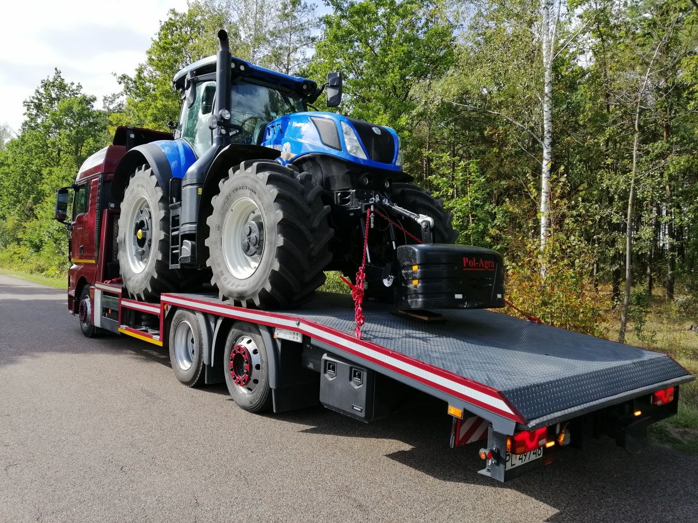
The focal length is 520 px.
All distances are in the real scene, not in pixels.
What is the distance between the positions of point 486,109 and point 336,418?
1273 centimetres

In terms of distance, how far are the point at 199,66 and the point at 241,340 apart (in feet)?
11.7

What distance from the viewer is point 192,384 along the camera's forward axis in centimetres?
567

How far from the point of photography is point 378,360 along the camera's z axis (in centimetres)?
343

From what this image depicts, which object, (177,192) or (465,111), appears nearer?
(177,192)

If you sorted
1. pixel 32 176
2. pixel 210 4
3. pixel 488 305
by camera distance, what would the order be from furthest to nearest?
pixel 32 176 → pixel 210 4 → pixel 488 305

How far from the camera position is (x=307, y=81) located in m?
6.72

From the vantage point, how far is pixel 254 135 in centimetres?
624

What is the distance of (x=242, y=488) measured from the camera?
11.0ft

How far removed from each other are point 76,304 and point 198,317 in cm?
500

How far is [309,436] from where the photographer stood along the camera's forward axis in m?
4.36

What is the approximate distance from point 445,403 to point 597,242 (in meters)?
15.5

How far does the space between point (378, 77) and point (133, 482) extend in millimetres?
15427

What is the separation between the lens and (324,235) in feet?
15.2

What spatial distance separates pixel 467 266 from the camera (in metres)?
4.05

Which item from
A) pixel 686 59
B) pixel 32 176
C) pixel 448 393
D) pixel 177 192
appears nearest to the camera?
pixel 448 393

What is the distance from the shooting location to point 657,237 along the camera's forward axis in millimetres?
19844

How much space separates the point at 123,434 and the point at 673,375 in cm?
433

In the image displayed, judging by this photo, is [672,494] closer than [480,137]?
Yes

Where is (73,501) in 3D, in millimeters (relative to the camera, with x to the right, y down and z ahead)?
(-1674, 1459, 3156)

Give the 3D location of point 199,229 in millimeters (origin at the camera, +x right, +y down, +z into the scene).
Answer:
(-1632, -348, 5668)

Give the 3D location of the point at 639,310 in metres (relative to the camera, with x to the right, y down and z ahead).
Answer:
(6.07, 1.03, 10.86)

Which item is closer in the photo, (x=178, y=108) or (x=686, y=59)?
(x=686, y=59)
